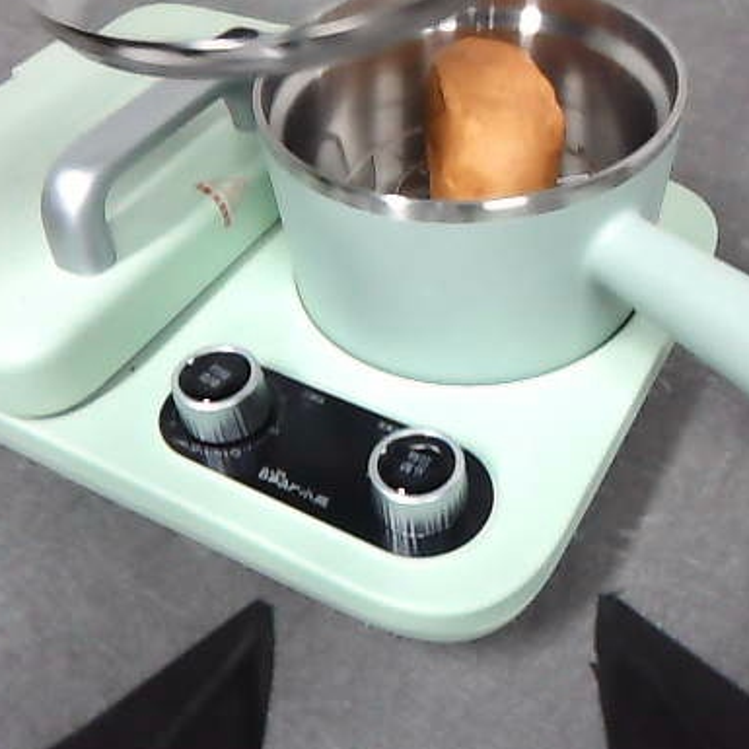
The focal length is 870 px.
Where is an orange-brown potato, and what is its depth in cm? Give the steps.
Pixel: (495, 119)
Edge pixels: (427, 118), (563, 118)
Apparent size = 563 - 427 = 136 px
Actual size: about 5.1 cm
Distance = focal length * actual size / apparent size = 870 * 5.1 / 136 = 32.6 cm
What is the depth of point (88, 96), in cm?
42.5
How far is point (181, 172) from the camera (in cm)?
37.0
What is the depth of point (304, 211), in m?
0.308
